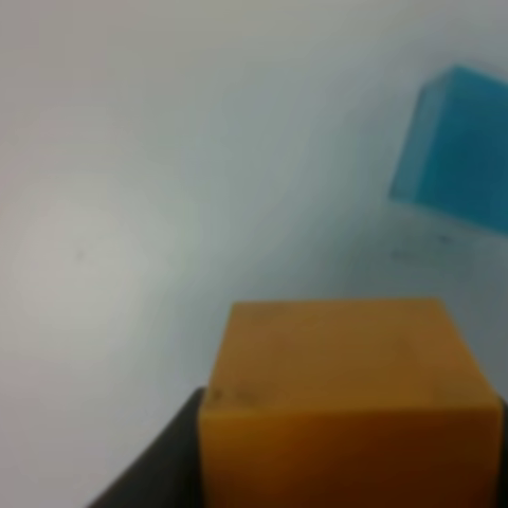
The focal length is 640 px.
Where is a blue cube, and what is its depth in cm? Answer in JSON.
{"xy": [487, 145], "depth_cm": 19.2}
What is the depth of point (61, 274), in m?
0.224
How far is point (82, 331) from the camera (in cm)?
22.7
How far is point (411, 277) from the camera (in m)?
0.237
